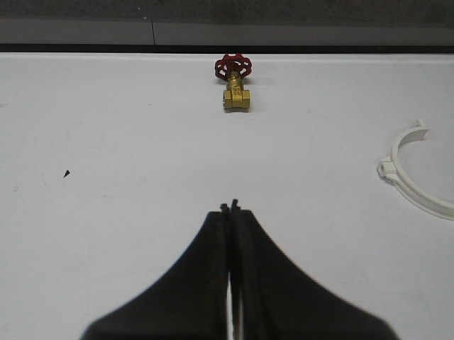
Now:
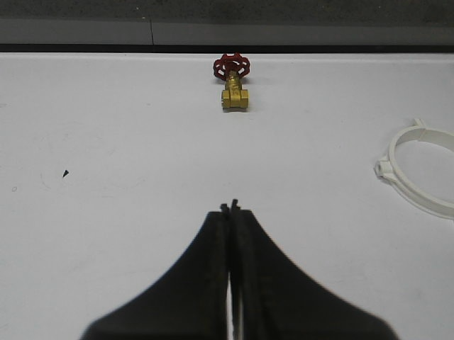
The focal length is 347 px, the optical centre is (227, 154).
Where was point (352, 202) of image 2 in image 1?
[354, 203]
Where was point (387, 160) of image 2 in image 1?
[390, 161]
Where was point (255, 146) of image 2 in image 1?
[256, 146]
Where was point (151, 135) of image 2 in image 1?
[152, 135]
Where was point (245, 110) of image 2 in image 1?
[247, 110]
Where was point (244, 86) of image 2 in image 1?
[245, 87]
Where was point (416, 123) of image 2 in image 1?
[419, 124]
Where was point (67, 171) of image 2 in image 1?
[68, 171]
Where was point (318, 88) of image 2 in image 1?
[320, 88]
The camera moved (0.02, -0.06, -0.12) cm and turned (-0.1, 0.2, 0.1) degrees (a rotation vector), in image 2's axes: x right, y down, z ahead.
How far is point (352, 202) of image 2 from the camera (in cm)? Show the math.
In image 1: (354, 203)
Lens distortion: small
Without the rotation = (354, 203) rotated by (0.1, -0.2, -0.1) degrees = (353, 202)
Disparity in x = 353 - 352 = 1 px, too small to triangulate
Depth by eye ≈ 38.0 cm
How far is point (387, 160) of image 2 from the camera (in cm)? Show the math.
In image 1: (390, 161)
Lens distortion: small
Without the rotation = (390, 161) rotated by (0.1, -0.2, -0.1) degrees = (389, 160)
Disparity in x = 389 - 387 = 2 px, too small to triangulate
Depth by eye ≈ 40.4 cm
